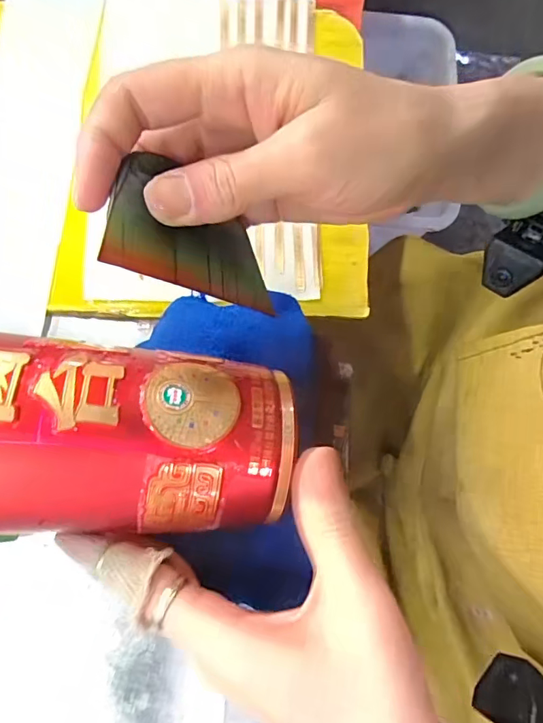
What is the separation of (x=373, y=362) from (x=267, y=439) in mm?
213

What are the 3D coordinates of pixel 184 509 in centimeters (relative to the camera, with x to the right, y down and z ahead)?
(-3.5, 6.0, 19.6)

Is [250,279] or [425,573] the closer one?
[250,279]

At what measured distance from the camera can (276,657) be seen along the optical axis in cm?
16.8

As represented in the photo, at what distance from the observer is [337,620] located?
0.176 m

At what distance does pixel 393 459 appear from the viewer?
41.3 cm

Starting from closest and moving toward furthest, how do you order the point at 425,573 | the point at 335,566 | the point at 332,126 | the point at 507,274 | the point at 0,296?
the point at 332,126 < the point at 335,566 < the point at 507,274 < the point at 0,296 < the point at 425,573

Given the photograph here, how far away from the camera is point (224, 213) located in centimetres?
18.0

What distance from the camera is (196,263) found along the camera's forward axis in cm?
18.9

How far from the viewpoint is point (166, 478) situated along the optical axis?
7.42 inches

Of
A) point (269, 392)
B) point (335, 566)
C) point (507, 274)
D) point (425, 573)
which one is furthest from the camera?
point (425, 573)

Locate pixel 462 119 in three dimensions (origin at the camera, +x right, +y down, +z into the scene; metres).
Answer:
(0.071, -0.091, 0.181)

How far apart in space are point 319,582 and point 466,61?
135.5cm

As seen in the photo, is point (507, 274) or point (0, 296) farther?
point (0, 296)

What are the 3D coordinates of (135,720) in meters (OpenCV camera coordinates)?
(-0.077, 0.204, 0.274)

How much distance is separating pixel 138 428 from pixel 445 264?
319mm

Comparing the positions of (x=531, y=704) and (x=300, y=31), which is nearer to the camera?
(x=531, y=704)

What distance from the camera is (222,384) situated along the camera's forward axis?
205 mm

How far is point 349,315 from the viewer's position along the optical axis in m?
0.318

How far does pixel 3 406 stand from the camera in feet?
0.574

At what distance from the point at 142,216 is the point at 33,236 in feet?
0.714

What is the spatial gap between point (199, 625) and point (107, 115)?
0.183 metres
